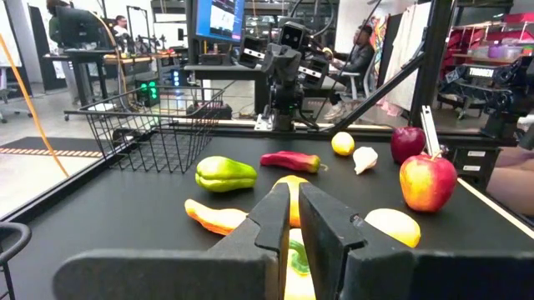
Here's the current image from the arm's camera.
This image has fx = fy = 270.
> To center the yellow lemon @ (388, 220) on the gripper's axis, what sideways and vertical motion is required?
132 mm to the right / 131 mm down
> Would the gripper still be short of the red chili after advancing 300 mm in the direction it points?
yes
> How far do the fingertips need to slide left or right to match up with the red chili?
48 mm to the right
